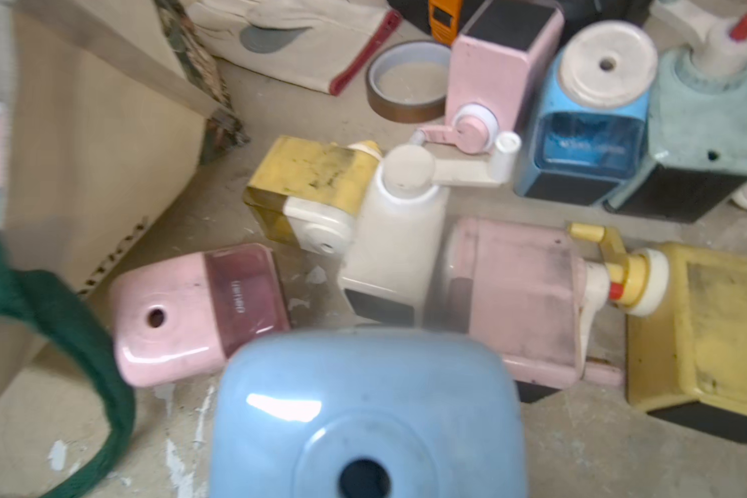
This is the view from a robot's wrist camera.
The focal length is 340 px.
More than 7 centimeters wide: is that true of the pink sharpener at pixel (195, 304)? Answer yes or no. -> no
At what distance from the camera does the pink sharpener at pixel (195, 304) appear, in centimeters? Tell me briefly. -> Approximately 16.1 centimeters.
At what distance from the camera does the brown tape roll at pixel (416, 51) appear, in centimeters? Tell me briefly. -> Close to 32.5 centimeters.
